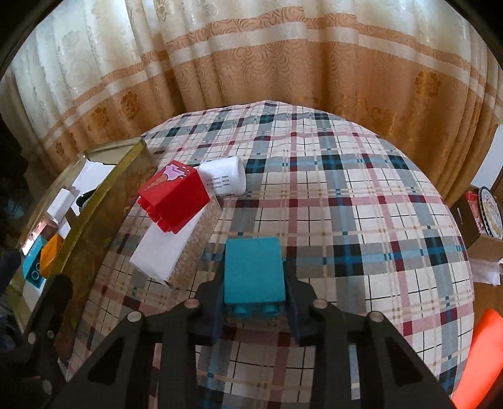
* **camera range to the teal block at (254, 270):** 10.0 cm
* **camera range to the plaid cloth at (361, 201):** 14.9 cm
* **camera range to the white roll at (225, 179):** 15.5 cm
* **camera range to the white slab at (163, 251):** 12.4 cm
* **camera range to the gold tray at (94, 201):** 14.3 cm
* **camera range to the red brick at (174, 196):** 11.8 cm
